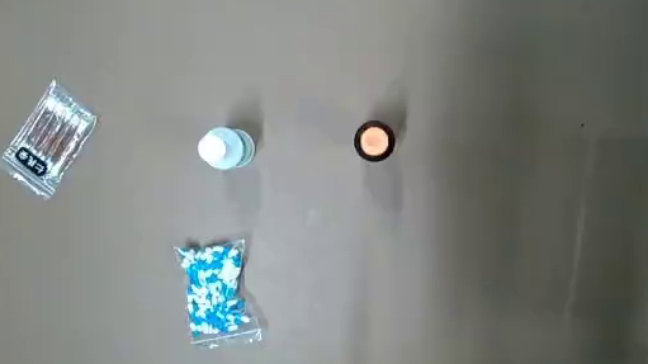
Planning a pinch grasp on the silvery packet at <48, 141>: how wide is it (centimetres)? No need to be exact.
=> 7 cm
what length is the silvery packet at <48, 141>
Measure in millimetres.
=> 128 mm
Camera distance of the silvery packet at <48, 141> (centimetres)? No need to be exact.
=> 61 cm
